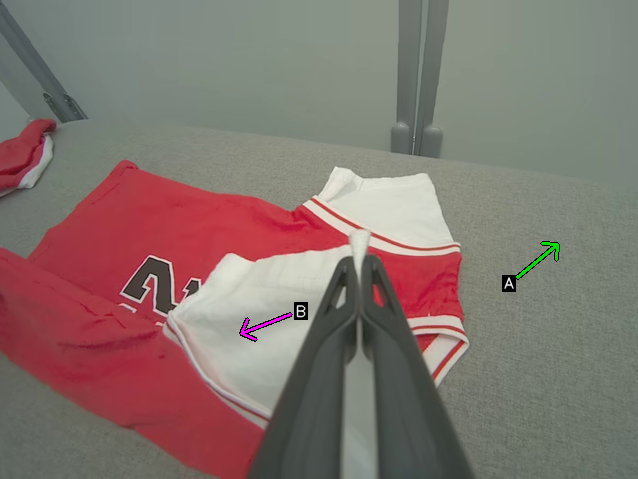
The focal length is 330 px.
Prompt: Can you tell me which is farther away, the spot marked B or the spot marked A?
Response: The spot marked A.

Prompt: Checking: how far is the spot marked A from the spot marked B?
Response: 0.294 m.

